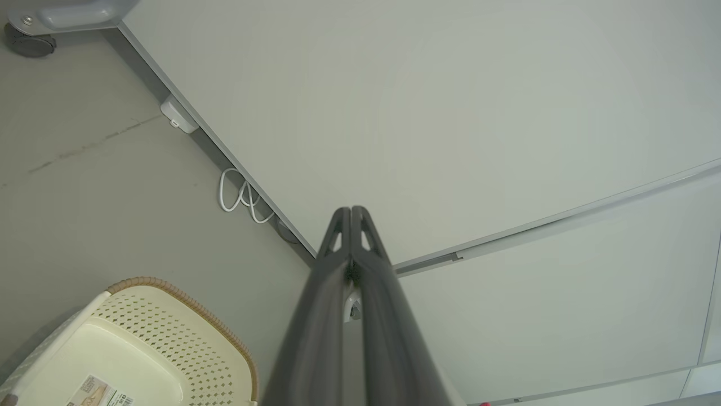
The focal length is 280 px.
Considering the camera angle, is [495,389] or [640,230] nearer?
[640,230]

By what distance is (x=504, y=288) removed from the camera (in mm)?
961

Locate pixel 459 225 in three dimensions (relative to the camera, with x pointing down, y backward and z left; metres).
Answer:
(0.095, -0.827, -0.297)

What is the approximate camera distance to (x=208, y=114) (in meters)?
0.67

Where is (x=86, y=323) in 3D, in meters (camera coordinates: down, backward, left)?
(0.195, -0.387, 0.410)

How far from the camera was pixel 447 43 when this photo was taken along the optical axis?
0.56 metres

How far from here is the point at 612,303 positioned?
965mm

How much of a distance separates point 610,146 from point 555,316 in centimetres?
69.7

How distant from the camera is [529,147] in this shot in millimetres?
681

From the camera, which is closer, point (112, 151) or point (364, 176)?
point (112, 151)

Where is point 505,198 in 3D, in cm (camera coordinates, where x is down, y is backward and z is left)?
(1.4, -76.8, -40.6)

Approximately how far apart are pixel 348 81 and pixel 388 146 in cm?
18.4

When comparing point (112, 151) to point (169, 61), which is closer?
point (112, 151)

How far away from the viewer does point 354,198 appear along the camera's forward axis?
78.6 centimetres

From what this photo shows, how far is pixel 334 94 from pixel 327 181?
238mm

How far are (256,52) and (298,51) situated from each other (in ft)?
0.31

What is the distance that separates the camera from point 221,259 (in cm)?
66.7

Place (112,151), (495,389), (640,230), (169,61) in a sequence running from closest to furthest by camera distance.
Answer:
(112,151)
(169,61)
(640,230)
(495,389)

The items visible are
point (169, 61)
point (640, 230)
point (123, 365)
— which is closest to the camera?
point (123, 365)

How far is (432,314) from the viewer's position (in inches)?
42.17

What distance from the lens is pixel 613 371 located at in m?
1.22

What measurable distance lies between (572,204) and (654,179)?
213mm

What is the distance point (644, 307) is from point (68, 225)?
1671mm
